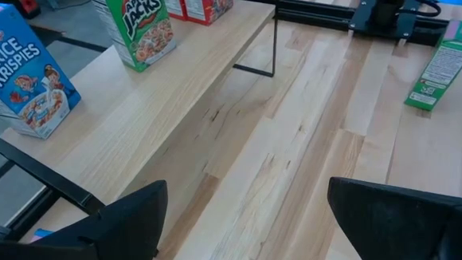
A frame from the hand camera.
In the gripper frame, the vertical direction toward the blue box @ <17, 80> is up.
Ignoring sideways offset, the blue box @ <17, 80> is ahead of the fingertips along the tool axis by 6.4 in.
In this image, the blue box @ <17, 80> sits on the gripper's left.
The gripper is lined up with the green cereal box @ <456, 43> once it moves 12.4 in right and 2.7 in up.
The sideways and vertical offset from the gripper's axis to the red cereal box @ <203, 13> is 1.6 in left and 4.4 in up.
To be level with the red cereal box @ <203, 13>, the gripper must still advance 12.8 in.
